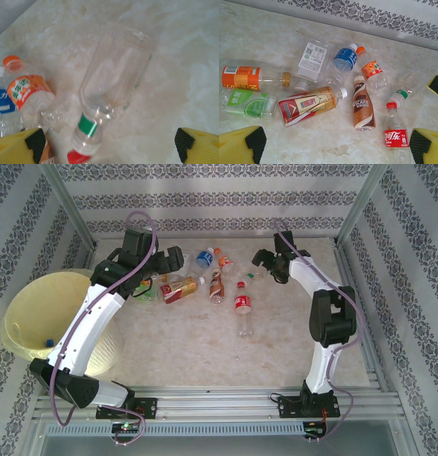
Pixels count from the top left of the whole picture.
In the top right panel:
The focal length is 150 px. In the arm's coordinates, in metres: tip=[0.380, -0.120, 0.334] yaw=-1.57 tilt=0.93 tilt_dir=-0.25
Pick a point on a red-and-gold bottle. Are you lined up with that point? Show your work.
Red-and-gold bottle: at (308, 105)
Going straight down, the gripper lands at: (296, 144)
Gap right in the picture ≈ 0.014 m
Gap up in the picture ≈ 0.084 m
Picture right, in the arm's axes = (cos(yaw), sin(yaw)) = (cos(-1.57), sin(-1.57)) = (0.001, -1.000)
Picture up, in the arm's axes = (-sin(yaw), cos(yaw)) = (1.000, 0.001)
Move = gap right × picture right + gap up × picture up = 0.014 × (0.001, -1.000) + 0.084 × (1.000, 0.001) = (0.084, -0.014) m
Target = tip + move = (0.380, -0.120) + (0.084, -0.014) = (0.464, -0.134) m
Distance to move = √(0.084² + (-0.014)²) = 0.085 m
Lined up (within 0.02 m)? 0.085 ≥ 0.02, so no
